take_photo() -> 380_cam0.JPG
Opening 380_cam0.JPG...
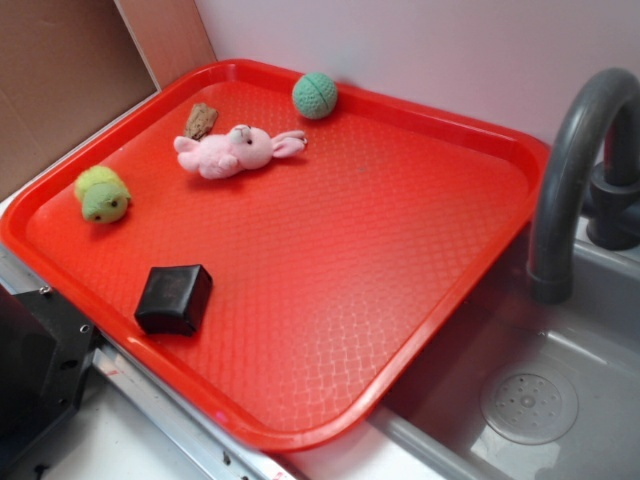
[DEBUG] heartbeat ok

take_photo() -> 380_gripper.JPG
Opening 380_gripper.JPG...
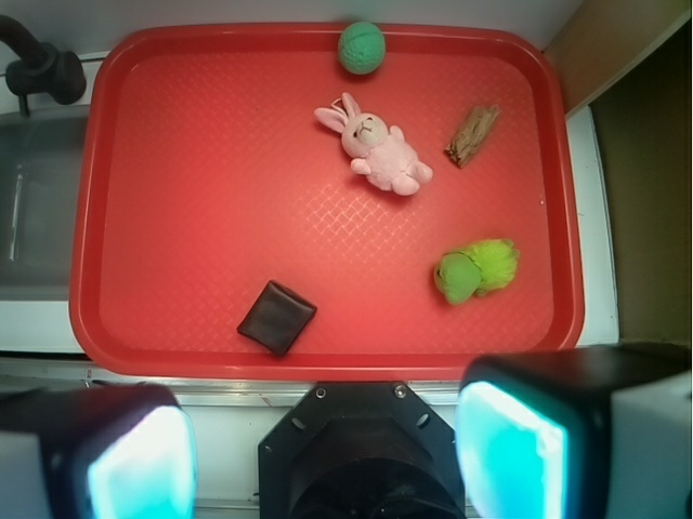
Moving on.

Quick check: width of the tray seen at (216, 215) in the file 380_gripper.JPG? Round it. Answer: Around 41 cm across.
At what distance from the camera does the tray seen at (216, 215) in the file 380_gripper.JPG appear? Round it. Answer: That's 30 cm.
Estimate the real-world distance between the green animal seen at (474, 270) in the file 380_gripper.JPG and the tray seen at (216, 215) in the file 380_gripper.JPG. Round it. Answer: Estimated: 21 cm.
